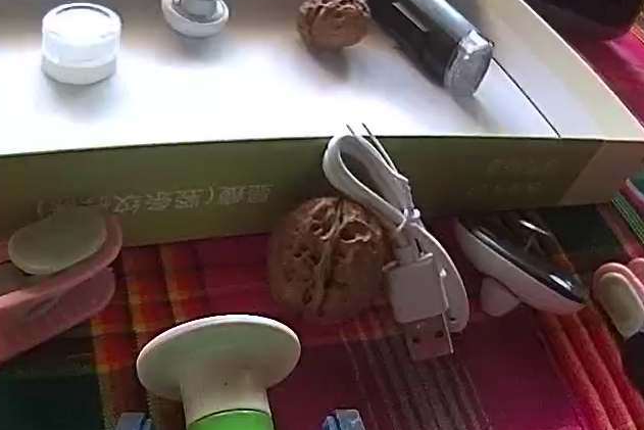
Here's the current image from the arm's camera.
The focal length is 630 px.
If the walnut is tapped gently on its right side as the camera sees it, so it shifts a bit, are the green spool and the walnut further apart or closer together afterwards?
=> Closer together
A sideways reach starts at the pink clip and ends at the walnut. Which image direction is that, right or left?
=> Right
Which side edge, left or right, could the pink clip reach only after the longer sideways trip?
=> Right
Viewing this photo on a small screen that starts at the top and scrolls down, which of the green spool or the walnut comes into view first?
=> The walnut
